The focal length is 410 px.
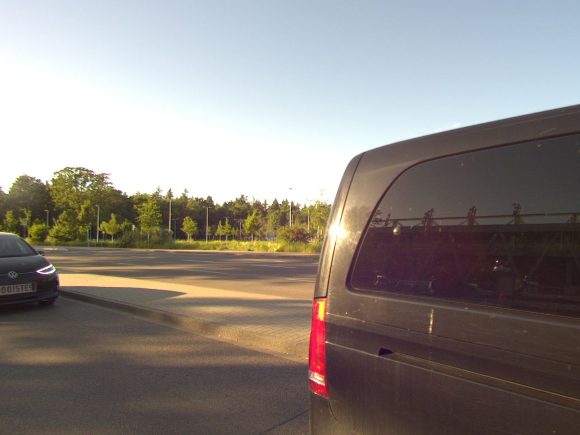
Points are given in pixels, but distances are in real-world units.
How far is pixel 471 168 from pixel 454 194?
0.32 feet

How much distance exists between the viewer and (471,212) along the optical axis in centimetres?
131

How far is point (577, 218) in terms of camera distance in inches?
44.3

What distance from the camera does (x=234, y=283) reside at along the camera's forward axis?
1241cm

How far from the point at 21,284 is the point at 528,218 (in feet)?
29.8

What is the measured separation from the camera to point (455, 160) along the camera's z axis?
4.47ft

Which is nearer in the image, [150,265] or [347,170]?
[347,170]

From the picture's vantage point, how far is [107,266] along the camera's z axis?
67.3 feet

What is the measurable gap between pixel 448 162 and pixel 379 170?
0.29 m

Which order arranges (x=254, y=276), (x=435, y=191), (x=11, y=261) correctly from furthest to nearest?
(x=254, y=276), (x=11, y=261), (x=435, y=191)

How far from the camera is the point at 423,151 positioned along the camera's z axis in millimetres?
1367

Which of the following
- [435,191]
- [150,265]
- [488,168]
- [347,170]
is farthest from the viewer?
[150,265]

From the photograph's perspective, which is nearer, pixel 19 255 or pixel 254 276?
pixel 19 255

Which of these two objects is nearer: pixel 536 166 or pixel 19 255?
pixel 536 166

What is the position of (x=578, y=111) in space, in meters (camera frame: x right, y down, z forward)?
(0.85, -0.30, 1.18)

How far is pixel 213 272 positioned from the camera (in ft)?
53.8

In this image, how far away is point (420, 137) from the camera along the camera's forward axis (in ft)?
4.94

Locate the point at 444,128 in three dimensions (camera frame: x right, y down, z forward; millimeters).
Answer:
(548, -307, 1448)

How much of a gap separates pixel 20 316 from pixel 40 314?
34 cm

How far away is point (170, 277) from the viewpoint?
14787 millimetres

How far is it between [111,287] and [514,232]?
1083 cm

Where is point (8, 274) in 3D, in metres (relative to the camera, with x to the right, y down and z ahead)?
(-5.32, 1.05, 7.90)

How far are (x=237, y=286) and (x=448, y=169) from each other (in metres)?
10.7
